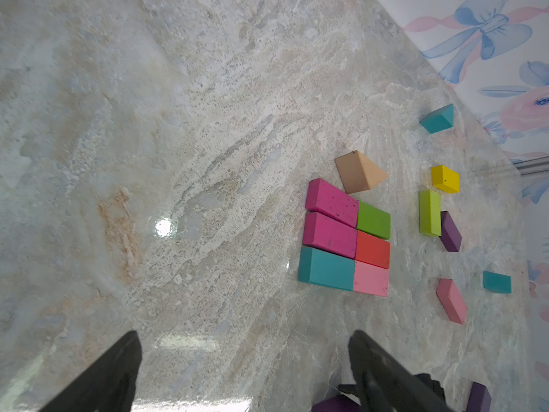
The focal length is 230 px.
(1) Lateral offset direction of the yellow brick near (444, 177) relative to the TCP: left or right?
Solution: right
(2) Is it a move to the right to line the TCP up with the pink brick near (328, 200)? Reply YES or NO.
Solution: YES
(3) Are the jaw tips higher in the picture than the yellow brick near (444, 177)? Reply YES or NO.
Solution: NO
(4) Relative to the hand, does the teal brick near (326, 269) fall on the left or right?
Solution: right
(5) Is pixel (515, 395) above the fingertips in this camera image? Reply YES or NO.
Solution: NO
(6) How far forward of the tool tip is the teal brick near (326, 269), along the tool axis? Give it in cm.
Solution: 10.6
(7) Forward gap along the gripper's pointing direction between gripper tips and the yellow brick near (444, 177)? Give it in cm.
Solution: 28.4
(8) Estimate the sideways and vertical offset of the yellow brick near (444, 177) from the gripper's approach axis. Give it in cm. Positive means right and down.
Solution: (31.1, 3.7)
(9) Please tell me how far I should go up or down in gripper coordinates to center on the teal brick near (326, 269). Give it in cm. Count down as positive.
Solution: 5.7
